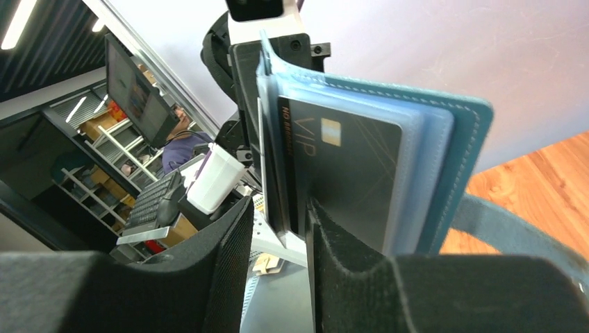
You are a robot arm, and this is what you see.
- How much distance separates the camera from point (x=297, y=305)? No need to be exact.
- Its depth is about 692 mm.
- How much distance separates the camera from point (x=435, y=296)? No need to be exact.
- Its depth is about 31 mm.
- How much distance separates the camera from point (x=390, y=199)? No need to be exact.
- Its depth is about 121 mm.
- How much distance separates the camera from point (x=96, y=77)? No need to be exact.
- Its depth is about 4242 mm.
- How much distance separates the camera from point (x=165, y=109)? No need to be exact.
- Its depth is about 606 mm.
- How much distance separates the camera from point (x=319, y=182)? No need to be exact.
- Its depth is about 141 mm.
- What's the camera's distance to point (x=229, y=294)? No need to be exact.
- 89 mm from the camera.
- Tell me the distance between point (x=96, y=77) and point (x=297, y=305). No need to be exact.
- 4793 mm or so.
